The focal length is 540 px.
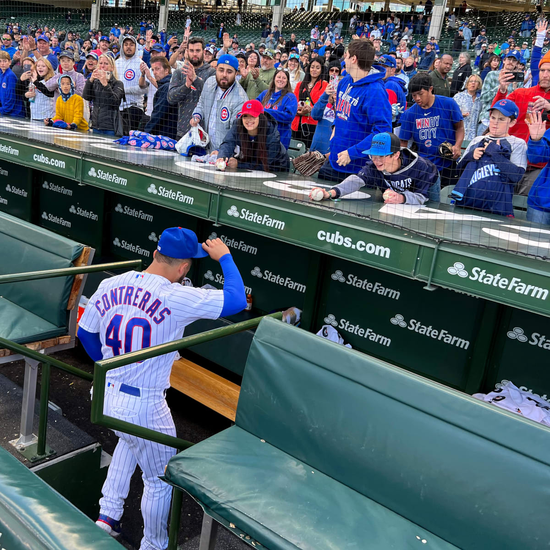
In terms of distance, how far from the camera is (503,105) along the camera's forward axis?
3.54m

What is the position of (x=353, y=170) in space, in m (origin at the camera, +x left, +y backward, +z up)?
(-0.57, -3.93, 0.76)

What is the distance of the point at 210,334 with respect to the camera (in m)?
2.05

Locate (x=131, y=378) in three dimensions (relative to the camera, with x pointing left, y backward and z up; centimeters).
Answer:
(58, -220, -42)

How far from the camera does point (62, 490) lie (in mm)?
2480

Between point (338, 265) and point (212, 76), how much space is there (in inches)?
90.9

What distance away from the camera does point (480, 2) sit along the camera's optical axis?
68.9ft

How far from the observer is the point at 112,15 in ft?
66.3

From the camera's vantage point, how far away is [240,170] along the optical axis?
4328 millimetres

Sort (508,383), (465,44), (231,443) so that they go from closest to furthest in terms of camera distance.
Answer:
(231,443), (508,383), (465,44)

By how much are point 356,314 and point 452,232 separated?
3.96ft

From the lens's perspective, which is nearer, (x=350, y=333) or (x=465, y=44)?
(x=350, y=333)

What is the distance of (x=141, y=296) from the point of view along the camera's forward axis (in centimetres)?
221

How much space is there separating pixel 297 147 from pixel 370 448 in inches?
177

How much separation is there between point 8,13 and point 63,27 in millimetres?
2192

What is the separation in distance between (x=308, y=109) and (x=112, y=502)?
4694 millimetres

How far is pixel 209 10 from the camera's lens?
912 inches

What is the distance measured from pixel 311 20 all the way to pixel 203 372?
18960mm

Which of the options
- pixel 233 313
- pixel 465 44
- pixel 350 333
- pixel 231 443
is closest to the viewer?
pixel 231 443

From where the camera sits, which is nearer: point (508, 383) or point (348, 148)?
point (508, 383)

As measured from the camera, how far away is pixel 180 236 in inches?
89.7

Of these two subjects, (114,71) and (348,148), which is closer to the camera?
(348,148)

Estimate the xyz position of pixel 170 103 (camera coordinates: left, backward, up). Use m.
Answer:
(1.03, -5.33, 1.69)
